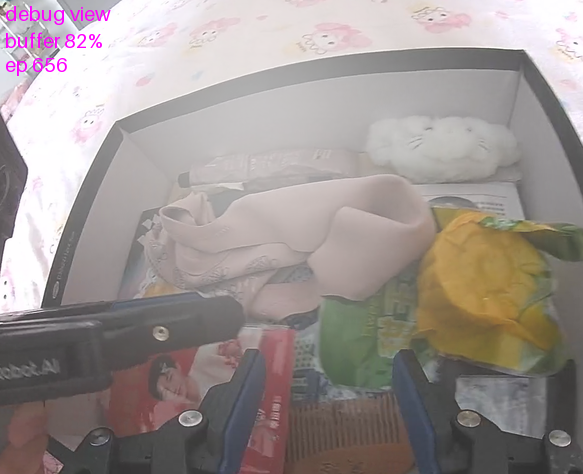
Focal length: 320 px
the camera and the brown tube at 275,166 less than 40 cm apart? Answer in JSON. {"estimate": true}
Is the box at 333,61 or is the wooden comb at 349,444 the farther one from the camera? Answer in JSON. {"estimate": "box"}
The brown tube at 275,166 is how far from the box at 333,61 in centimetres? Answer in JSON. {"estimate_cm": 8.2}
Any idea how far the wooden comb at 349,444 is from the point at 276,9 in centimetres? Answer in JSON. {"estimate_cm": 53.1}
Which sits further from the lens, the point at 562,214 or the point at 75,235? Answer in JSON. {"estimate": "point at 75,235"}
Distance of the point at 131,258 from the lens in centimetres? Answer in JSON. {"estimate_cm": 23.8}
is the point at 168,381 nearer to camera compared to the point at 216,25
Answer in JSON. {"estimate": true}
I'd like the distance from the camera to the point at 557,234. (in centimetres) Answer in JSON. {"estimate_cm": 9.2}
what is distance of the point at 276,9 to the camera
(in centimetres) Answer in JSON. {"estimate_cm": 40.7}
